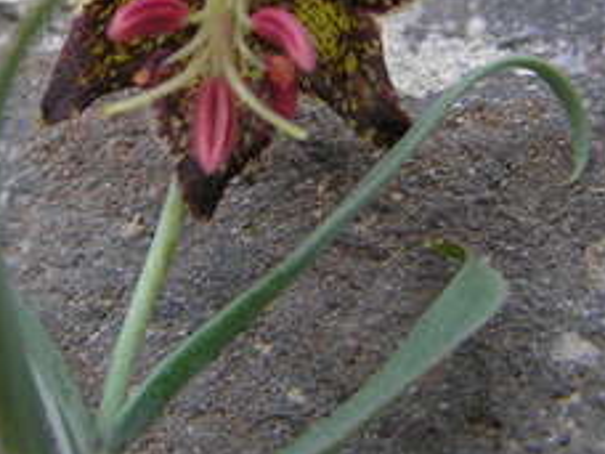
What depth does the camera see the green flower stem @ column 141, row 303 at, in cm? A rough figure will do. 17 centimetres
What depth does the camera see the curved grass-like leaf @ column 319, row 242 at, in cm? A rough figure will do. 16 centimetres
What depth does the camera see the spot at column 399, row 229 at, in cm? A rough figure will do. 18 centimetres
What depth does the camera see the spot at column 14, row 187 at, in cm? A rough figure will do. 19 centimetres
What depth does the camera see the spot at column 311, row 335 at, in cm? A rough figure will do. 18 centimetres
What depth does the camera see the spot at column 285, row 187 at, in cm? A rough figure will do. 19 centimetres
